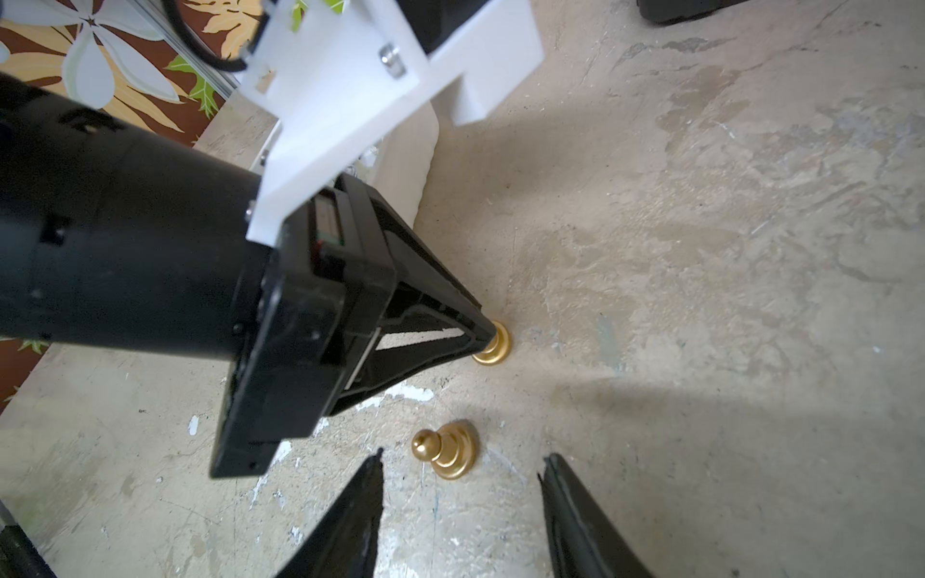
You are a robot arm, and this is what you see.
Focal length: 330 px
The distance from the fingertips to the gold pawn located at (448, 446) is 7.2 centimeters.
